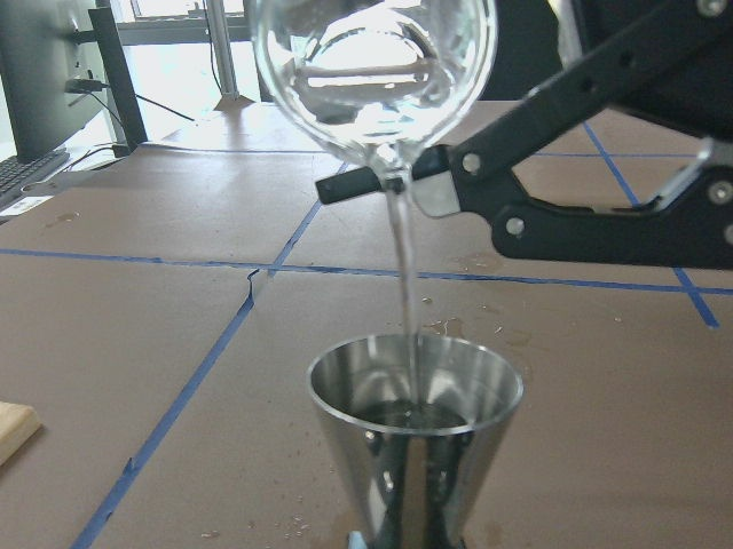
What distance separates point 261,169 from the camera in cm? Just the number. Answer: 84.4
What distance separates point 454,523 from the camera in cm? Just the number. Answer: 18.2
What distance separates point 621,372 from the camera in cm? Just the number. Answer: 39.3
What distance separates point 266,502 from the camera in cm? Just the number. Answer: 31.0
